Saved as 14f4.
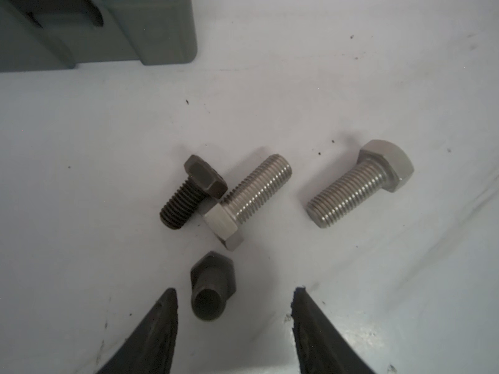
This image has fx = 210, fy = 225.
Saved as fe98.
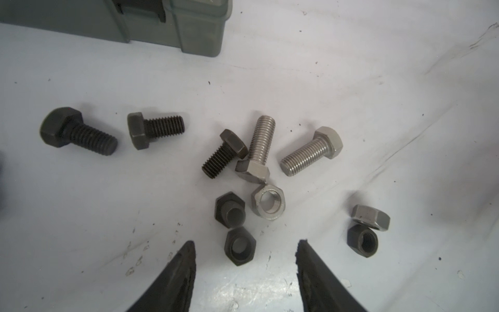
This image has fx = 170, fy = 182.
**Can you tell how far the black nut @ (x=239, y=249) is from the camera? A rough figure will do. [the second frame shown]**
Approx. 130 millimeters.

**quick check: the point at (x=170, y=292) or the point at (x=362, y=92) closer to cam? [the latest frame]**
The point at (x=170, y=292).

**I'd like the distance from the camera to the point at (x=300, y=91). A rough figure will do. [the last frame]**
Approx. 167 millimeters.

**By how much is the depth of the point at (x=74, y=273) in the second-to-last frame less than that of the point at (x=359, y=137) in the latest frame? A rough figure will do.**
71 millimeters.

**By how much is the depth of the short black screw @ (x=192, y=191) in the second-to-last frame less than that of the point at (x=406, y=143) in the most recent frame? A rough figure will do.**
87 millimeters.

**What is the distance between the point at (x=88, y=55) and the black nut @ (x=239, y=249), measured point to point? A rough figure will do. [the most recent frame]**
Approx. 176 millimeters.

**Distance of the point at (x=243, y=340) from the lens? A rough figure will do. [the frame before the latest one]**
Approx. 110 millimeters.

